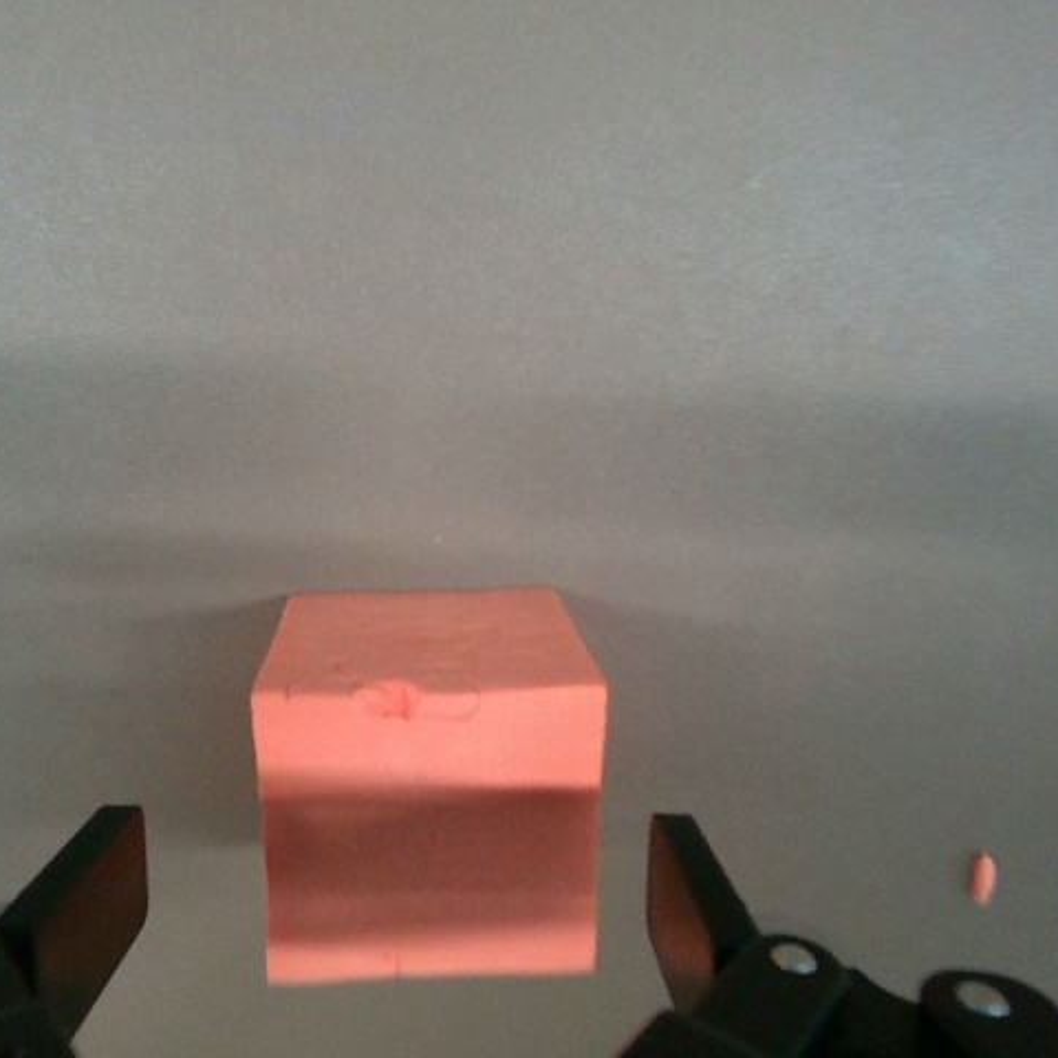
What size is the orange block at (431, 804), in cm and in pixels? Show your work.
Real size ≈ 7.8 cm
Edge pixels: (427, 593), (435, 977)
Size in pixels = √((435 - 427)² + (977 - 593)²) = 384 px
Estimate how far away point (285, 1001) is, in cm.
22.3
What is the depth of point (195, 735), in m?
0.205
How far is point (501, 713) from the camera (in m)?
0.146
